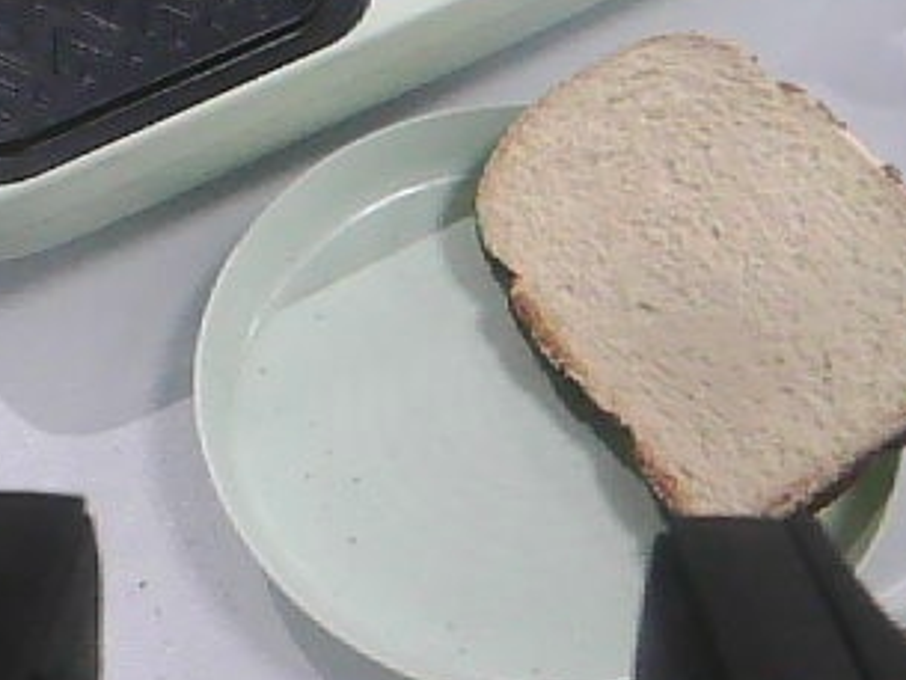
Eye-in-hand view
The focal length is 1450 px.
Q: Of two statements, 'the bread near (708, 253) is left of the centre' and 'the bread near (708, 253) is right of the centre', which is false, the second or the first?
A: The first
Q: Would pulling the bread near (708, 253) to the left bring it closer to the centre of the photo?
A: Yes
